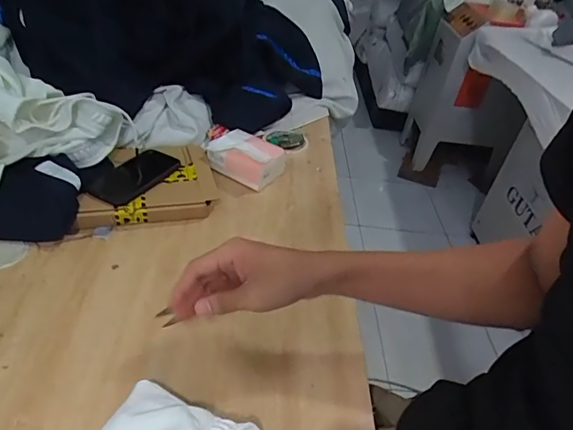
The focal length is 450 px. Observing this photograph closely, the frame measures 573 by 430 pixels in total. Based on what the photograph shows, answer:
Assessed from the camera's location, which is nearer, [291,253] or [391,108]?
[291,253]

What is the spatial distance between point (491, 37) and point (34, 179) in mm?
1807

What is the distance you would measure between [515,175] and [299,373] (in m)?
1.559

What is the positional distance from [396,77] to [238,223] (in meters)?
2.329

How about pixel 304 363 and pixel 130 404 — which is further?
pixel 304 363

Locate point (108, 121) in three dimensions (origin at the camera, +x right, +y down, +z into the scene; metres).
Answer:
(-0.290, -0.152, 0.714)

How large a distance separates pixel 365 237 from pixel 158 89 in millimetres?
1424

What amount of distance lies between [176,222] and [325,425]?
0.383 m

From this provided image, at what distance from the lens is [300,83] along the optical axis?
1081mm

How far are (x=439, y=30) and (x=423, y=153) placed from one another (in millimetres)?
623

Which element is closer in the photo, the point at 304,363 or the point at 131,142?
the point at 304,363

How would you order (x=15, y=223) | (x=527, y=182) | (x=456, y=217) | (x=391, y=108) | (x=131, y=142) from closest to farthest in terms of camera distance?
(x=15, y=223)
(x=131, y=142)
(x=527, y=182)
(x=456, y=217)
(x=391, y=108)

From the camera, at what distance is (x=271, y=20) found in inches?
42.58

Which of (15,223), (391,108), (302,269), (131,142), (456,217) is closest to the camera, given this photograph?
(302,269)

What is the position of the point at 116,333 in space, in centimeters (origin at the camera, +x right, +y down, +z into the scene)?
(-21.1, 14.8, 54.5)

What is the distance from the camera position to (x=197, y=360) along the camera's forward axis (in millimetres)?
517

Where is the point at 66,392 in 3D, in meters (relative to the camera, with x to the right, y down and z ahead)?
(-0.243, 0.195, 0.480)

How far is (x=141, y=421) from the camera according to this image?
15.76 inches

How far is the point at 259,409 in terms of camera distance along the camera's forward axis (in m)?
0.487

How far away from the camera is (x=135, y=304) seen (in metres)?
0.579

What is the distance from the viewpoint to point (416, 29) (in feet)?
7.467

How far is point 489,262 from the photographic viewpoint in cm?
46.3

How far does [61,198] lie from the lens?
653 mm
